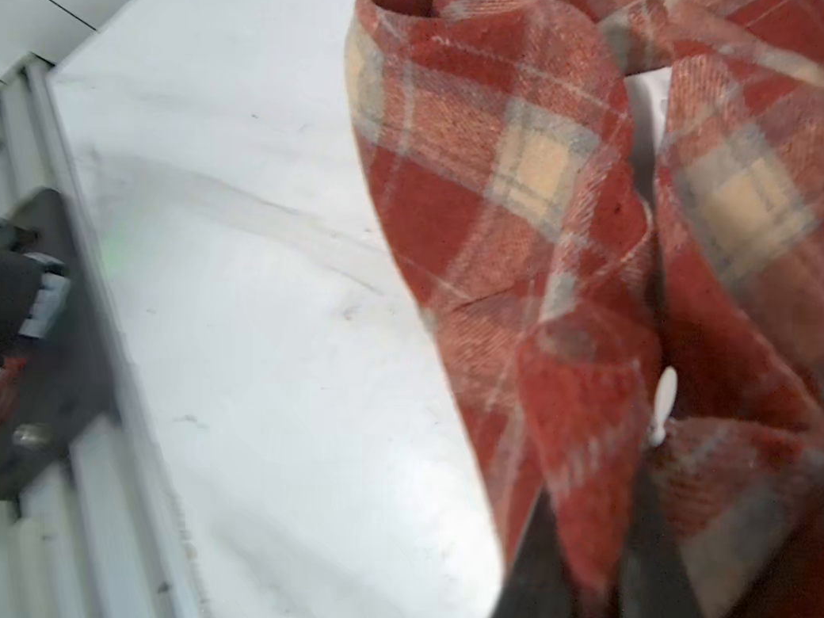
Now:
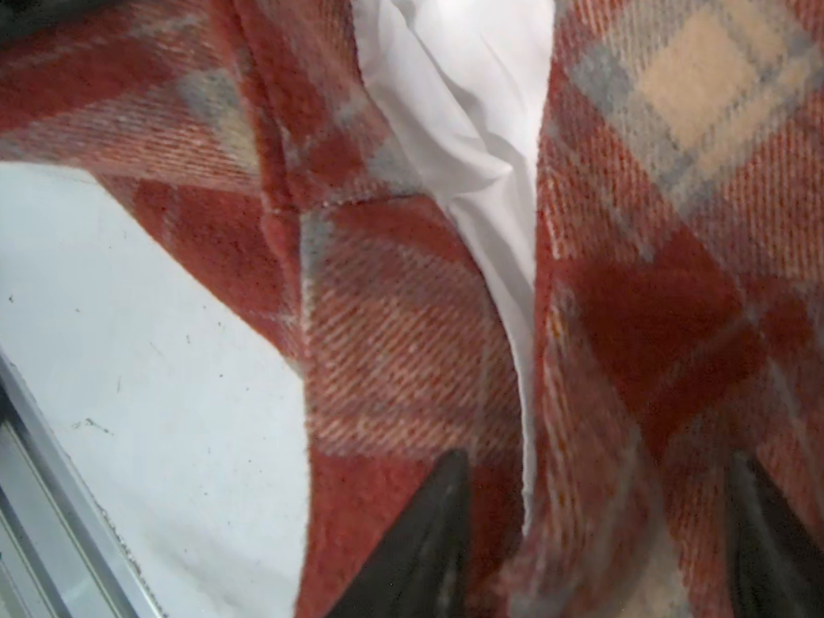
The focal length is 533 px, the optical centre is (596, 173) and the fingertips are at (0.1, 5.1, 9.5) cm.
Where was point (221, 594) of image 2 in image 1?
[268, 580]
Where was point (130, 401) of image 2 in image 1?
[233, 402]
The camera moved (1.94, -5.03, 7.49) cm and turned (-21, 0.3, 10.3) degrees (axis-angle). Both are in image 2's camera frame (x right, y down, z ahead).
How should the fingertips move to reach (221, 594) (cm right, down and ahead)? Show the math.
In image 1: (268, 580)
Lens distortion: small
Without the rotation = (268, 580) rotated by (21, -0.3, -10.3) degrees = (374, 370)
Parallax in y = 370 - 594 = -224 px
Pixels from centre = 370 - 173 = 197 px
Depth = (focal length × move down - pixels from centre × move ahead) / parallax = (533 × (-5.03) - 197 × 7.49) / (-224) = (-2680.99 - 1475.53) / (-224) = -4156.52 / (-224) = 18.6 cm
Right of the camera ≈ -13.1 cm
Down from the camera ≈ 13.8 cm
Offset = (right, down, depth) - fingertips = (-13.1, 13.8, 18.6) - (0.1, 5.1, 9.5) = (-13.2, 8.7, 9.1) cm
Is that point where the fingertips would close? no
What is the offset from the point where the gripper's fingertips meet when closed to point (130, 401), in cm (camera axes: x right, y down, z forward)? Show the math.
In image 1: (233, 402)
Lens distortion: small
Without the rotation = (233, 402) rotated by (21, -0.3, -10.3) degrees = (291, 249)
Parallax in x = 291 - 130 = 161 px
Pixels from centre = 291 - 596 = -305 px
Depth = (focal length × move right - pixels from centre × move ahead) / parallax = (533 × 1.94 - (-305) × 7.49) / 161 = (1034.02 - (-2284.45)) / 161 = 3318.47 / 161 = 20.6 cm
Right of the camera ≈ -18.1 cm
Down from the camera ≈ 8.2 cm
Offset = (right, down, depth) - fingertips = (-18.1, 8.2, 20.6) - (0.1, 5.1, 9.5) = (-18.2, 3.1, 11.1) cm
Is that point where the fingertips would close? no
